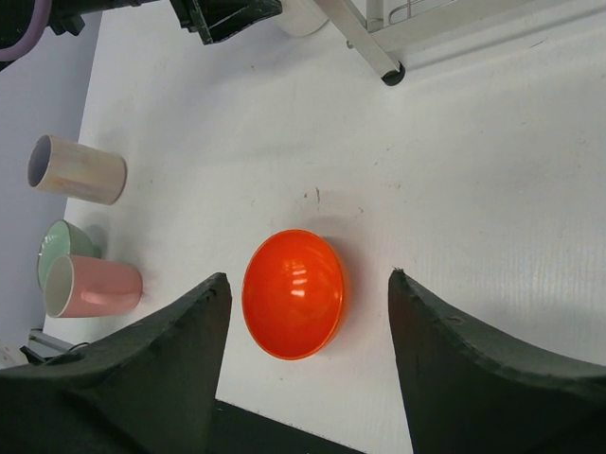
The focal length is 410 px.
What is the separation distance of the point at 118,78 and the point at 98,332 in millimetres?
451

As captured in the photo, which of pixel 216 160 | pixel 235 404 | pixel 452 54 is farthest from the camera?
pixel 216 160

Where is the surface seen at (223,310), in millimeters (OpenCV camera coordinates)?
(-26, 28, 135)

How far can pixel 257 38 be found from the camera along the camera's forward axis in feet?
1.737

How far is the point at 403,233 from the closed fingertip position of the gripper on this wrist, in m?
0.225

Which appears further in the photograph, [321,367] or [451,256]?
[321,367]

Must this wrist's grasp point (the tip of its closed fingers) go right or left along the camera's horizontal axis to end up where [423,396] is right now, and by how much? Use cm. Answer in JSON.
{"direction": "right", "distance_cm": 2.8}

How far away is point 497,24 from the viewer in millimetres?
337

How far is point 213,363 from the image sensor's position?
0.121 meters

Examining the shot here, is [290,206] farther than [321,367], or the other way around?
[290,206]

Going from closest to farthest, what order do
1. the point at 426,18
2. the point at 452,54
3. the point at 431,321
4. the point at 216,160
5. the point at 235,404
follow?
the point at 431,321, the point at 426,18, the point at 452,54, the point at 235,404, the point at 216,160

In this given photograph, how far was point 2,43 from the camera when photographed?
31.9 centimetres

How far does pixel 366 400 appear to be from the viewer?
0.350 metres

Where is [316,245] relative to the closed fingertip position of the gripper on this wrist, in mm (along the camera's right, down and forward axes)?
(10, -3, 206)

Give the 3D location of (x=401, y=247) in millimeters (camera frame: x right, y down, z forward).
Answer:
(86, 18, 356)

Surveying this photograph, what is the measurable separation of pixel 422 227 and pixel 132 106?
1.876 ft

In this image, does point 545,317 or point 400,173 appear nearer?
point 545,317

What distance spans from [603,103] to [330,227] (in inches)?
9.40

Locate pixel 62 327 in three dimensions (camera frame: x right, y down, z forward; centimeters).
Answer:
(-42.1, 17.7, 72.0)

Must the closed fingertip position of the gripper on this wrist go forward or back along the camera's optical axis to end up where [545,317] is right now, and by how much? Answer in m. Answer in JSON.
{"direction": "forward", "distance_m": 0.131}

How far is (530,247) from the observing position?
0.964 feet

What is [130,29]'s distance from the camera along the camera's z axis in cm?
76.1

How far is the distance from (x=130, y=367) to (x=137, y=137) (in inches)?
26.54

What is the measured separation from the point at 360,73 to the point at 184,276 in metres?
0.329

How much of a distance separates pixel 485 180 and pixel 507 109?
59 mm

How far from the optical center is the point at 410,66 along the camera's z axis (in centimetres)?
38.1

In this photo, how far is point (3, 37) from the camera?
1.045 ft
